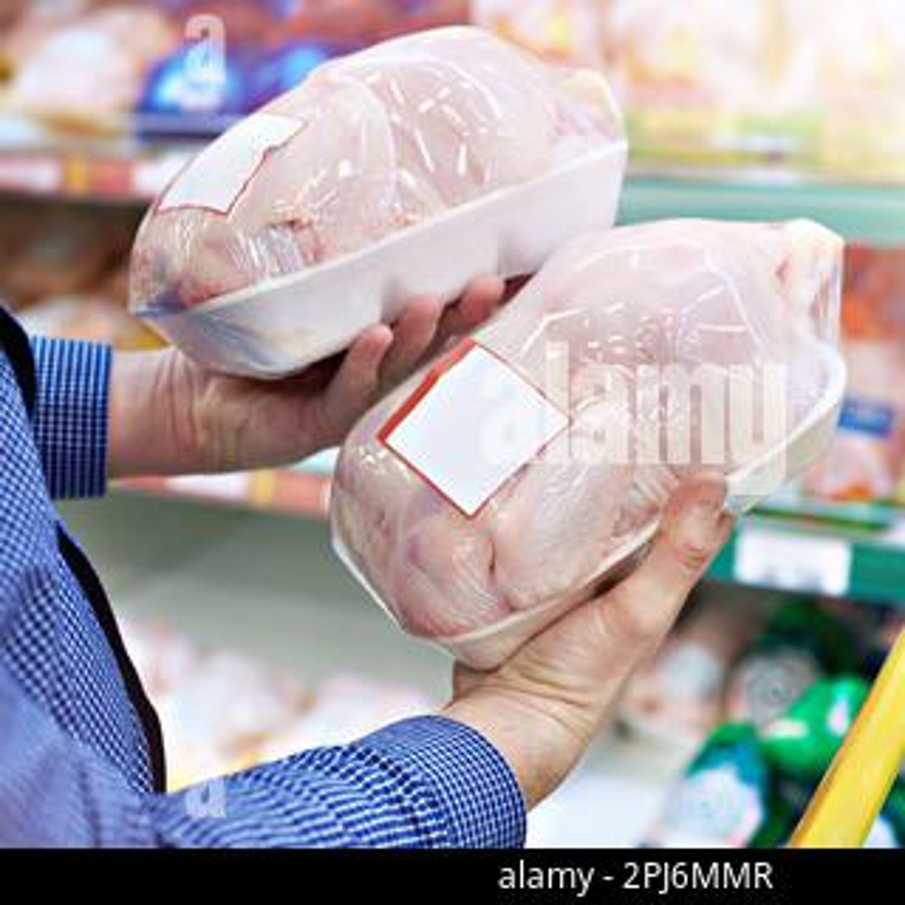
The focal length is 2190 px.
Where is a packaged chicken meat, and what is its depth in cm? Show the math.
Pixel: (592, 425)
Opposite edges: (366, 578), (841, 250)
Size in pixels = √((841 − 366)² + (578 − 250)²) = 577 px
Physical size ≈ 27.3 cm
Distance = focal length × physical size / size in pixels = 2190 × 27.3 / 577 = 103.6 cm
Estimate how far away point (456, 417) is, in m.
1.024
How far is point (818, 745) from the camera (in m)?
1.575
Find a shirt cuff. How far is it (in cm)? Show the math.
Pixel: (459, 779)
Opposite edges: (400, 722), (524, 841)
Size in pixels = √((524 − 400)² + (841 − 722)²) = 172 px
Physical size ≈ 7.7 cm
Distance = focal length × physical size / size in pixels = 2190 × 7.7 / 172 = 98.0 cm
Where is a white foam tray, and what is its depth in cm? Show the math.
Pixel: (397, 272)
Opposite edges: (188, 352), (623, 171)
Size in pixels = √((623 − 188)² + (352 − 171)²) = 471 px
Physical size ≈ 23.5 cm
Distance = focal length × physical size / size in pixels = 2190 × 23.5 / 471 = 109.3 cm
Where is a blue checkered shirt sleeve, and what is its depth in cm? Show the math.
Pixel: (72, 414)
Opposite edges: (69, 340), (74, 496)
Size in pixels = √((74 − 69)² + (496 − 340)²) = 156 px
Physical size ≈ 8.7 cm
Distance = focal length × physical size / size in pixels = 2190 × 8.7 / 156 = 122.1 cm
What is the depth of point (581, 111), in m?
1.133
